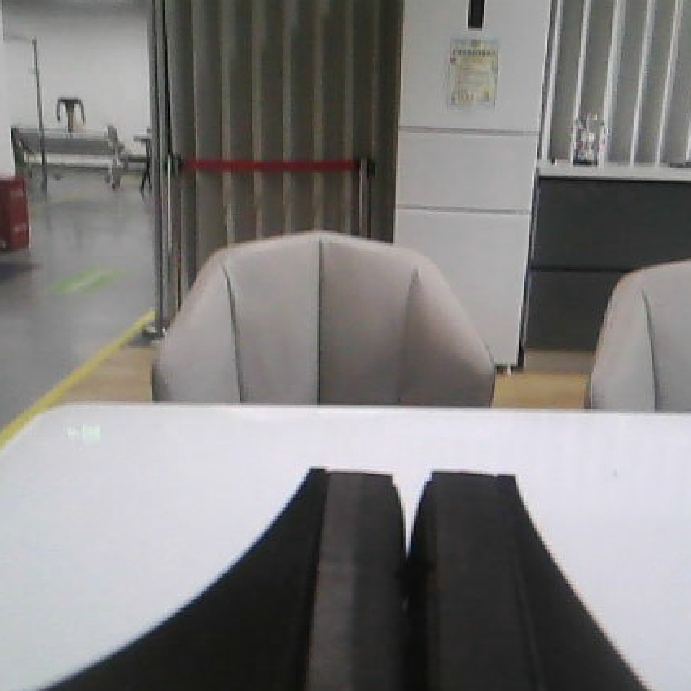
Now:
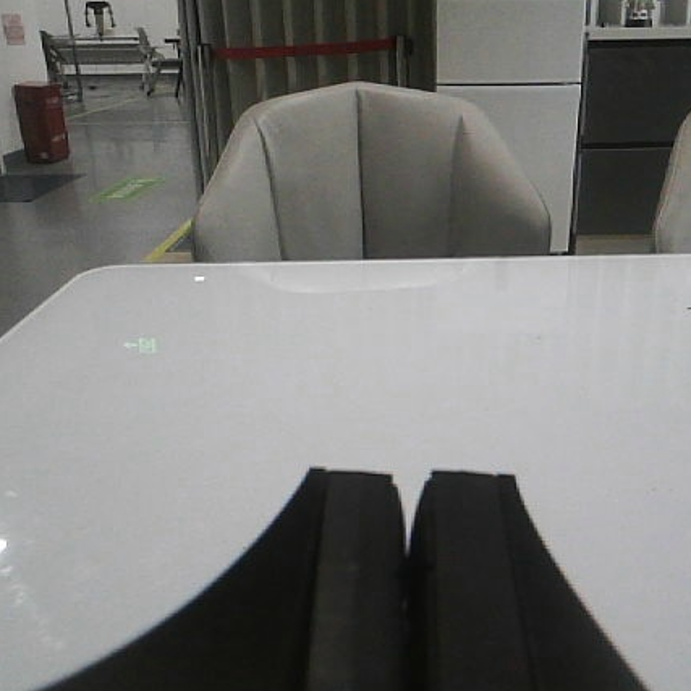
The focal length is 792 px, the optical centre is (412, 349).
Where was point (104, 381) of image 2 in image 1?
[63, 540]
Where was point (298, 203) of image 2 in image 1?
[258, 340]
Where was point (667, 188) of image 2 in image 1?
[601, 347]
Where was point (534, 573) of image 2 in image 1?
on the gripper
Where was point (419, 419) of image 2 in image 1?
hidden
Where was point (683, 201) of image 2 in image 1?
[615, 360]
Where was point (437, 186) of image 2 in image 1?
[391, 331]
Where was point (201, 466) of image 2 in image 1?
hidden
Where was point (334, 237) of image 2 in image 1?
[290, 373]
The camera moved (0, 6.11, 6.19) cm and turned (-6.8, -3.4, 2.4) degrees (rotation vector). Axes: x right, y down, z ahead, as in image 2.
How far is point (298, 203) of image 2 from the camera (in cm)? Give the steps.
Same point in image 1: (258, 340)
Lens distortion: small
Corrected for the turn = (258, 340) rotated by (6.8, 3.4, -2.4) degrees = (303, 251)
Shift in y = 251 - 203 = 48 px
Pixels from centre = 251 - 349 = -98 px
Depth = (focal length × move down - pixels from centre × move ahead) / shift = (792 × 6.11 - (-98) × 6.19) / 48 = (4839.12 - (-606.62)) / 48 = 5445.74 / 48 = 113.5 cm
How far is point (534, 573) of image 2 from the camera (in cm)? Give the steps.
Same point in image 1: it moves with the camera, so can't triangulate
Depth by eye ≈ 9.3 cm
